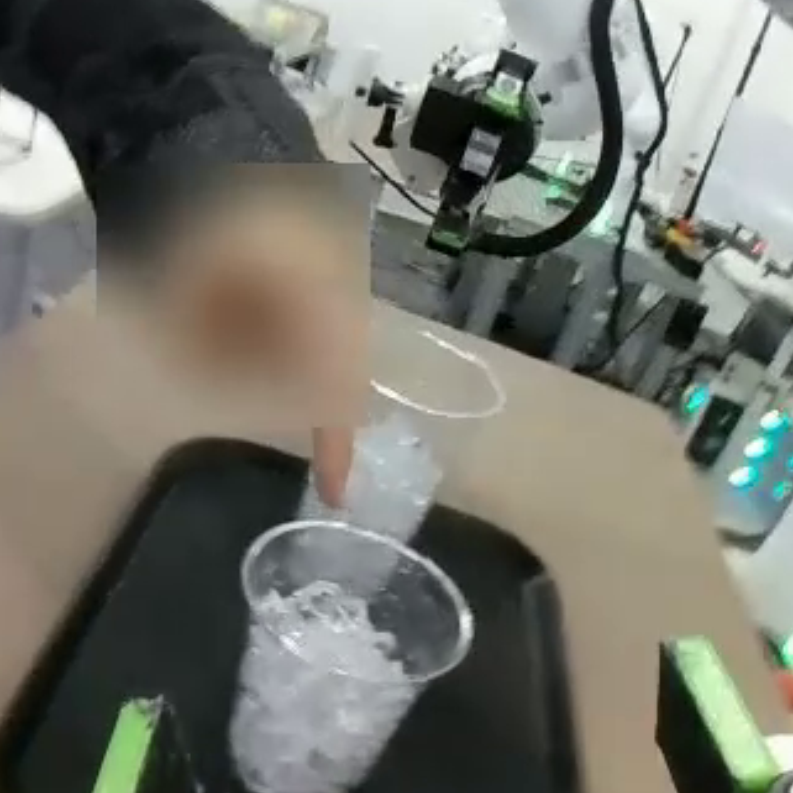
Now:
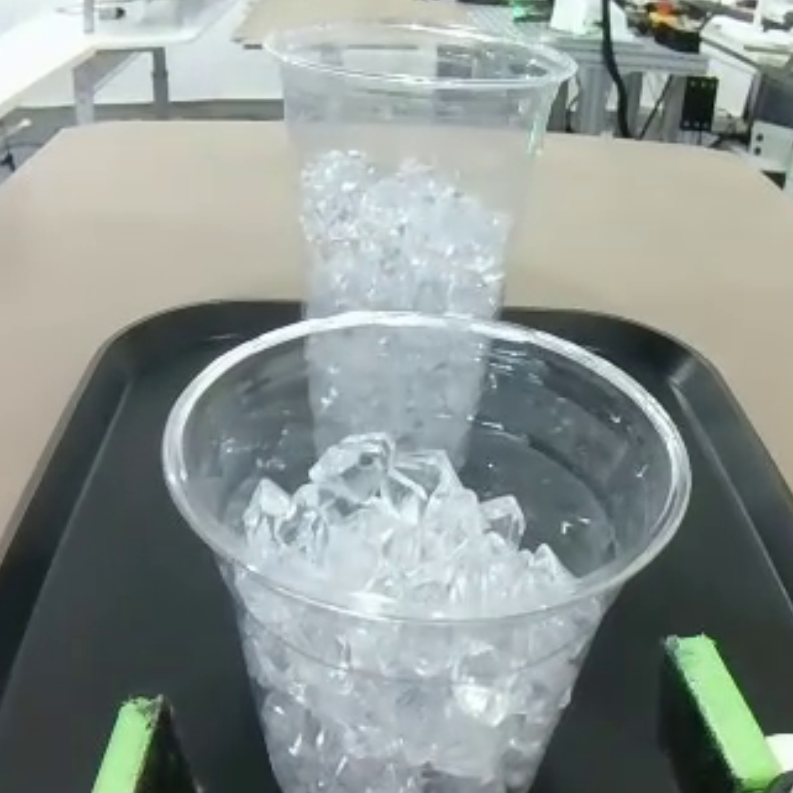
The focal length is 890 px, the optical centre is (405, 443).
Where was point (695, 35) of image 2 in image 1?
[698, 265]
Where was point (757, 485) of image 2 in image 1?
[553, 669]
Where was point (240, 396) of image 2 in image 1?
[278, 549]
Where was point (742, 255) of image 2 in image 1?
[625, 503]
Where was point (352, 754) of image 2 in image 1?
[276, 730]
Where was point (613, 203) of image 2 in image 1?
[546, 435]
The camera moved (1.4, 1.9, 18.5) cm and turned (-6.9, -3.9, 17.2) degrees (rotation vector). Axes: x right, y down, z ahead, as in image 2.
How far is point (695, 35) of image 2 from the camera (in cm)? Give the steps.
Same point in image 1: (698, 265)
Lens distortion: too large to triangulate
Estimated depth ≈ 204.7 cm
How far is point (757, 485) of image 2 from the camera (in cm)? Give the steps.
Same point in image 1: (553, 669)
Lens distortion: too large to triangulate
Estimated depth ≈ 31.5 cm
